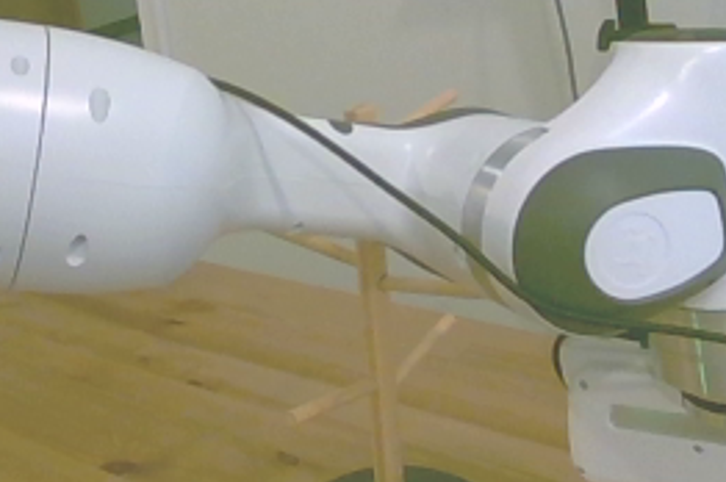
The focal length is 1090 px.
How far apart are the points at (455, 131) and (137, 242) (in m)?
0.225
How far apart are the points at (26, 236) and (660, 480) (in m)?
0.386
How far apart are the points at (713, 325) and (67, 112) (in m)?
0.329
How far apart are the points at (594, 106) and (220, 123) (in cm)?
18.3
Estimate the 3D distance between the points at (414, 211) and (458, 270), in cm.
4.3
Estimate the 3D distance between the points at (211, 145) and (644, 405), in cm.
31.2
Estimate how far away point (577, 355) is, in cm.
61.8
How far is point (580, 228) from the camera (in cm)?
46.4
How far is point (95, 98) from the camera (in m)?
0.404
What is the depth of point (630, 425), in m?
0.590
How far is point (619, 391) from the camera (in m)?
0.589
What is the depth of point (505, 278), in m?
0.489
